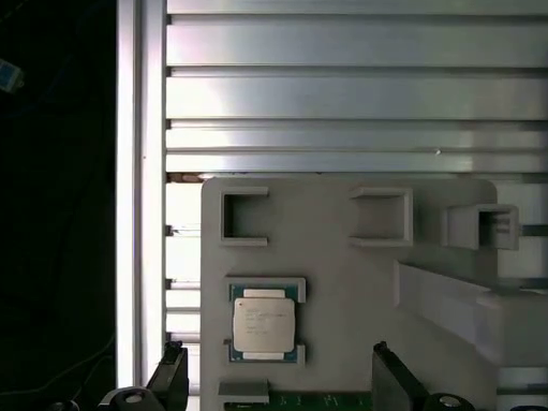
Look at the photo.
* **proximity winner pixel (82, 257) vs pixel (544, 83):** Pixel (544, 83).
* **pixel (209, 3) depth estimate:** 321 mm.
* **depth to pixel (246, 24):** 321 mm.
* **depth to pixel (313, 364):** 308 mm.
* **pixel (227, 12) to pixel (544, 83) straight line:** 243 mm.
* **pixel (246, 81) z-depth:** 320 mm.
